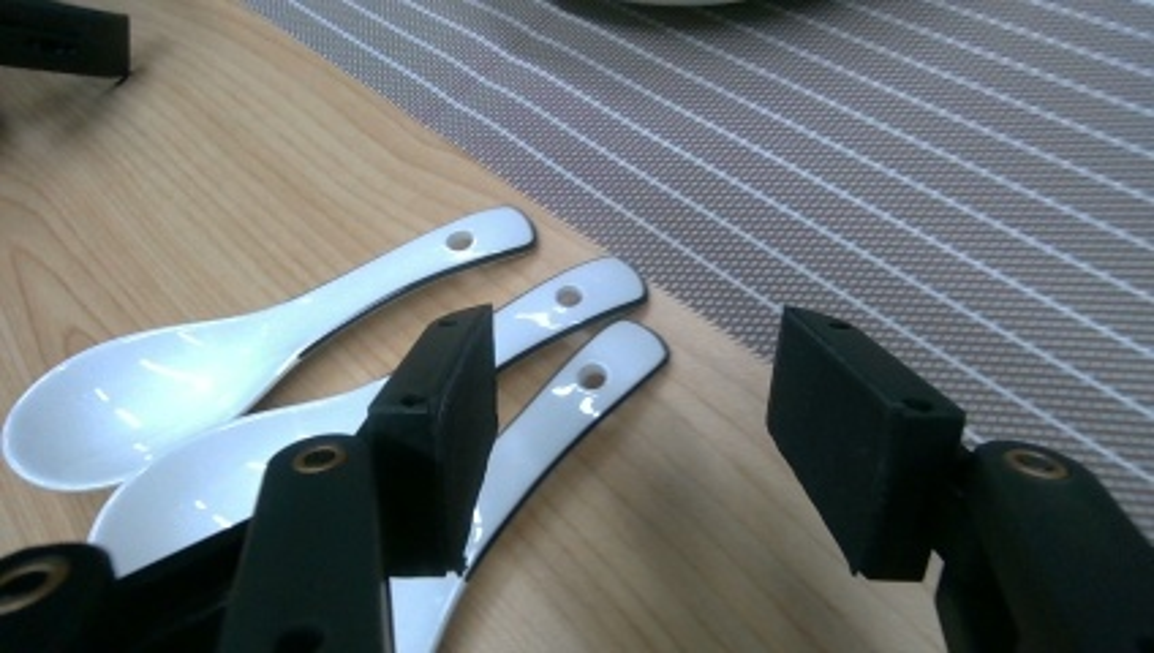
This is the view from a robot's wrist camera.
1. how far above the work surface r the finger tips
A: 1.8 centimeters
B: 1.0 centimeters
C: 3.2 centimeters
C: 3.2 centimeters
